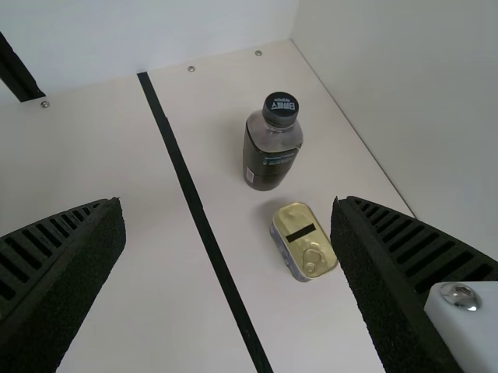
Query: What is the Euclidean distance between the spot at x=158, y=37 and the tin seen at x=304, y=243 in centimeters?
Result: 41.4 cm
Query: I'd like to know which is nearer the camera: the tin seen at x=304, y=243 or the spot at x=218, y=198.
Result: The tin seen at x=304, y=243
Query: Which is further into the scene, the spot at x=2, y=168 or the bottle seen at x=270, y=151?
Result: The spot at x=2, y=168
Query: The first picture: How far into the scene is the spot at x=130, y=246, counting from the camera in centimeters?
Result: 41.8 cm
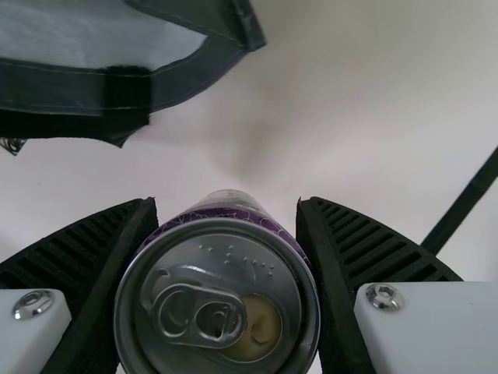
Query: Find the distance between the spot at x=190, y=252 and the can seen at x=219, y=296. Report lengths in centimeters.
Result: 1.4 cm
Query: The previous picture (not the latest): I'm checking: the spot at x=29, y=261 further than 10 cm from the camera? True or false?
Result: False
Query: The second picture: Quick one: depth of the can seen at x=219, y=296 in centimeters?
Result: 7.6 cm
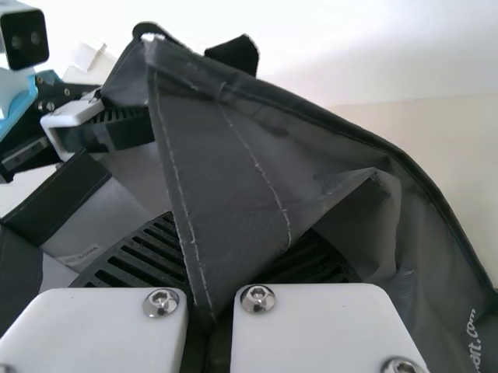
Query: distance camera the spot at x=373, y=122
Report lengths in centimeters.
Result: 51.5 cm
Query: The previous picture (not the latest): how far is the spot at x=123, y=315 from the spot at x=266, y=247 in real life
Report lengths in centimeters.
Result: 4.1 cm
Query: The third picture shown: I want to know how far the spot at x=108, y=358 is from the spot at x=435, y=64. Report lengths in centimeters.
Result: 46.7 cm
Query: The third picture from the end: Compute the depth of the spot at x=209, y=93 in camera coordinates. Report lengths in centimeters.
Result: 55.4 cm
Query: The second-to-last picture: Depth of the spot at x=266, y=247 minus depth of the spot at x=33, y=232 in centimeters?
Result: -22.7 cm
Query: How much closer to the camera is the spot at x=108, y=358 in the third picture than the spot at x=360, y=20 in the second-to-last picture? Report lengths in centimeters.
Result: 24.0 cm
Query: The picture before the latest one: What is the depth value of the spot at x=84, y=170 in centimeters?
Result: 30.7 cm
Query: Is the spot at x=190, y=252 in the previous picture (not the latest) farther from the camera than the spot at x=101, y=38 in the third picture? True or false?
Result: False
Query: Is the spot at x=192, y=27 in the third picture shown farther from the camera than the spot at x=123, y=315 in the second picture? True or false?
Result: True
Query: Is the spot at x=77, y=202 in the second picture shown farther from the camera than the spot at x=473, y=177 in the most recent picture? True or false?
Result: False
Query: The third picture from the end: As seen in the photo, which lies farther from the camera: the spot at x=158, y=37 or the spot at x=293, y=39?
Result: The spot at x=293, y=39
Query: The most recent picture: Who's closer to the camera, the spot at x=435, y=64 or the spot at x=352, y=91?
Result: The spot at x=435, y=64
